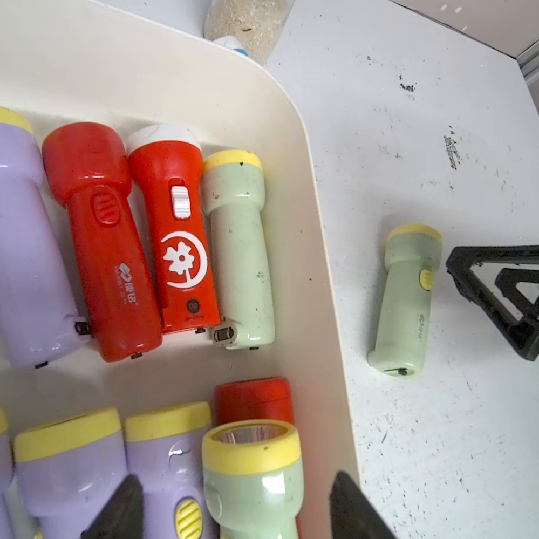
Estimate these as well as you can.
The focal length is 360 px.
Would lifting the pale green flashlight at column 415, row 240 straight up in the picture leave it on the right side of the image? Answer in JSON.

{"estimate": "yes"}

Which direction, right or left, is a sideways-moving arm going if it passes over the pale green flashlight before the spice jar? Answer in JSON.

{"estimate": "left"}

